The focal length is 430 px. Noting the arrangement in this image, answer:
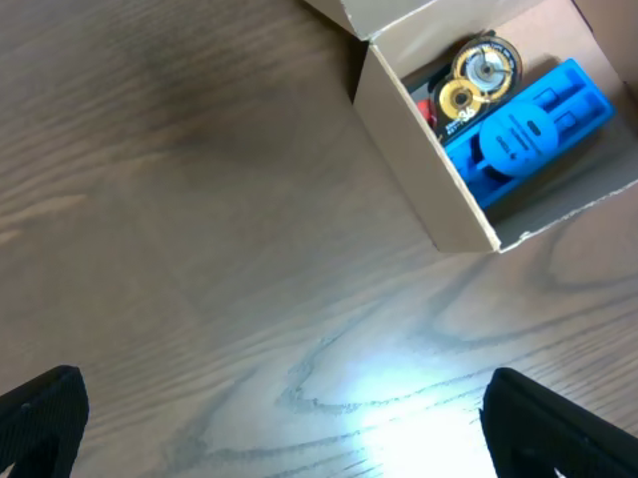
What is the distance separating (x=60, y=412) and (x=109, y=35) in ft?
1.137

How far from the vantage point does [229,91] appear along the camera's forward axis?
33.8 cm

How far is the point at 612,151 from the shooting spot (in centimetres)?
34.3

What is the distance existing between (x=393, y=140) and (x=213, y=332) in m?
0.193

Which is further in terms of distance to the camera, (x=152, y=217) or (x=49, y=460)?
(x=152, y=217)

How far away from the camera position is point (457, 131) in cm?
31.5

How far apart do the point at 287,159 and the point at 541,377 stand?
0.824 feet

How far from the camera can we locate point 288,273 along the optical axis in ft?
1.089

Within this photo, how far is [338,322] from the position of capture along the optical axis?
331mm

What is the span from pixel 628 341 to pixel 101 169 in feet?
1.383

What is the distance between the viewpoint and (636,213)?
342mm

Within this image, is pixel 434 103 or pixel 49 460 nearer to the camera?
pixel 49 460

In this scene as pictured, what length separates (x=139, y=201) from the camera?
33.2 cm

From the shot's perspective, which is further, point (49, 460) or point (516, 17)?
point (516, 17)

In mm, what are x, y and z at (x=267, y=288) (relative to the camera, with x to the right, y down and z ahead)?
(-41, 38, 331)

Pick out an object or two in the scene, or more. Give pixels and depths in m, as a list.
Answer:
- box (428, 169): 0.265 m

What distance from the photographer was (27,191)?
0.329 m

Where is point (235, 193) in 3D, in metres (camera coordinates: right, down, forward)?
(-0.066, -0.035, 0.334)
